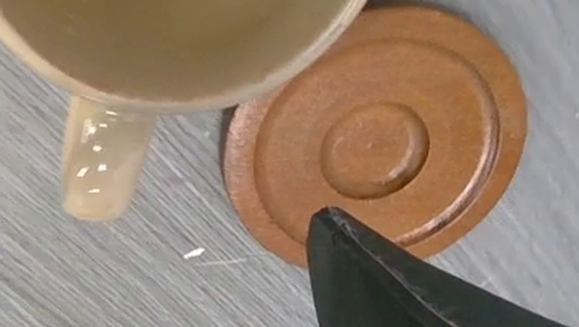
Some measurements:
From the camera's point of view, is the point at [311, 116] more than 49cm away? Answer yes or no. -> No.
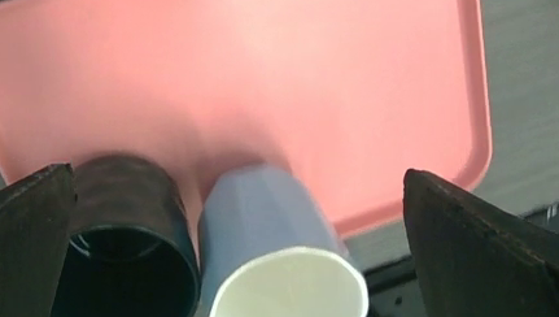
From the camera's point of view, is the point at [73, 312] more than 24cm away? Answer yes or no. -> Yes.
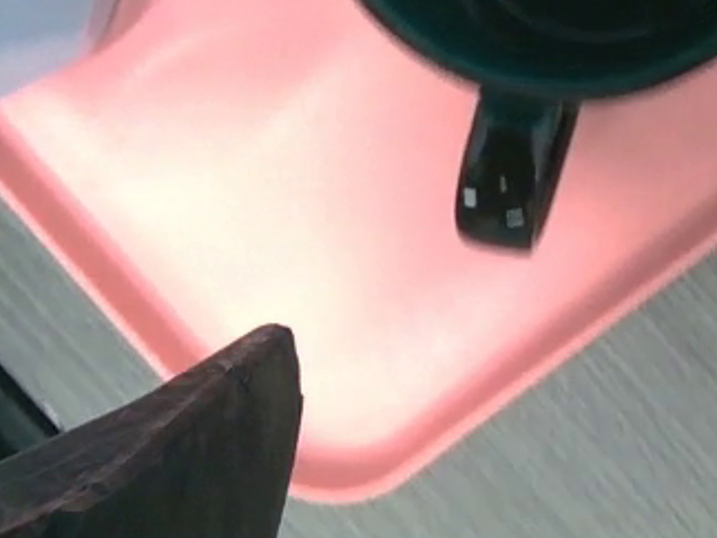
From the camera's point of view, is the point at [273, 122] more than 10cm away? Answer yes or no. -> Yes.
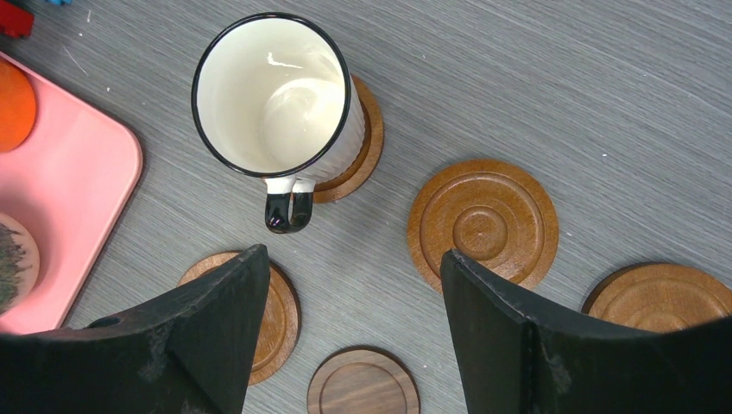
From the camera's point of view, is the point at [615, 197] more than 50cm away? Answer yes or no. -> No.
